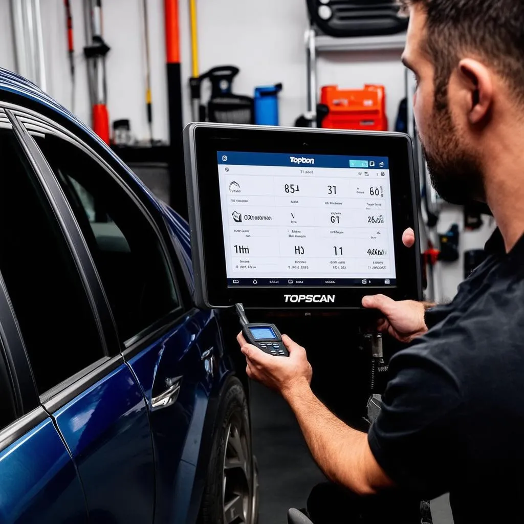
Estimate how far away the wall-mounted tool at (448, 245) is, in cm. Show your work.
Edges: (452, 224), (452, 262)
True size across the line of sight ≈ 29.7 cm
Size in pixels = 262 − 224 = 38 px
Focal length ≈ 740 px
Depth = focal length × true size / size in pixels = 740 × 29.7 / 38 = 578.4 cm
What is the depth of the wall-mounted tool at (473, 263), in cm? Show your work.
Edges: (467, 250), (467, 277)
True size across the line of sight ≈ 20.9 cm
Size in pixels = 277 − 250 = 27 px
Depth = focal length × true size / size in pixels = 740 × 20.9 / 27 = 572.8 cm
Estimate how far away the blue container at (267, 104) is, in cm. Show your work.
Edges: (269, 85), (265, 125)
True size across the line of sight ≈ 29.9 cm
Size in pixels = √((269 − 265)² + (125 − 85)²) = 40 px
Depth = focal length × true size / size in pixels = 740 × 29.9 / 40 = 553.1 cm
